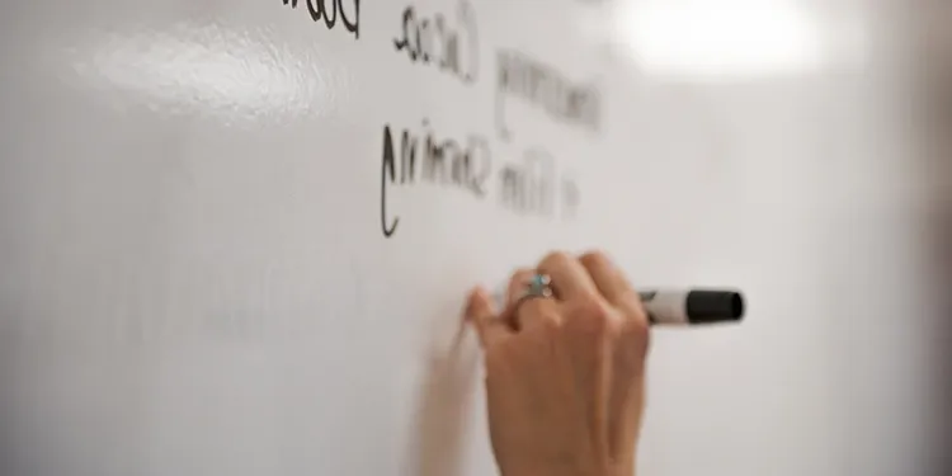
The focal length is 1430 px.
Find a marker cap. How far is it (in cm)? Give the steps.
Position in the image: (714, 306)
Endpoints: (686, 306), (743, 306)
Size in pixels = 743 - 686 = 57 px
Physical size ~ 2.7 cm
Distance = focal length * physical size / size in pixels = 1430 * 2.7 / 57 = 67.7 cm
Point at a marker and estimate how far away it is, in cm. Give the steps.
Position in the image: (684, 306)
Endpoints: (494, 298), (743, 309)
Size in pixels = sqrt((743 - 494)**2 + (309 - 298)**2) = 249 px
Physical size ~ 12.1 cm
Distance = focal length * physical size / size in pixels = 1430 * 12.1 / 249 = 69.5 cm
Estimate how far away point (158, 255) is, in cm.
54.6
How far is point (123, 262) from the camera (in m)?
0.534
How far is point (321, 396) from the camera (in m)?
0.621
